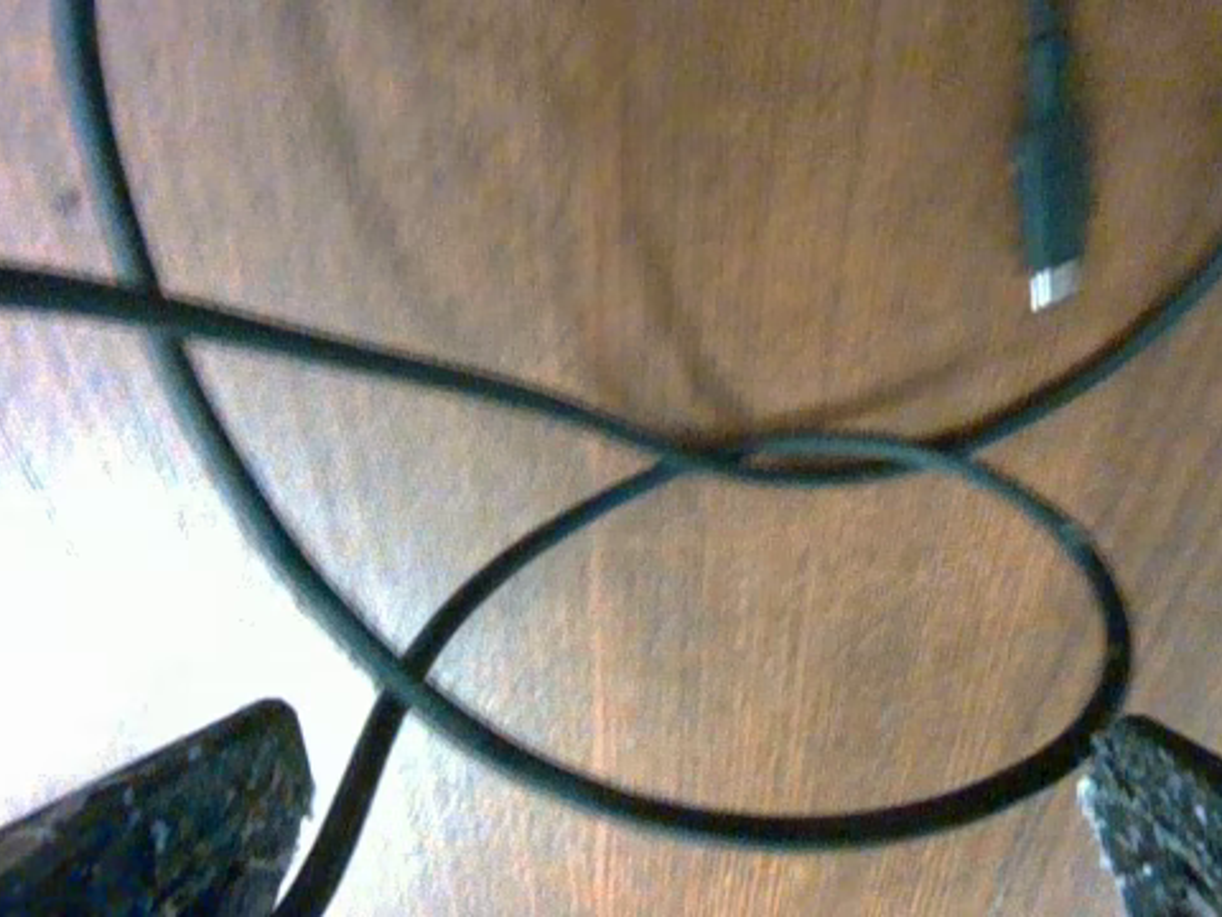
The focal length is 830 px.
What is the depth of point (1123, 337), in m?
0.156
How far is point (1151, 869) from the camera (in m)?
0.087
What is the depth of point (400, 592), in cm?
15.9
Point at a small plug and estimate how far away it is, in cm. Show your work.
Pixel: (1055, 192)
Edge pixels: (1018, 157), (1084, 151)
Apparent size = √((1084 - 1018)² + (157 - 151)²) = 66 px
True size ≈ 1.2 cm
Distance from the camera = focal length × true size / apparent size = 830 × 1.2 / 66 = 15.1 cm
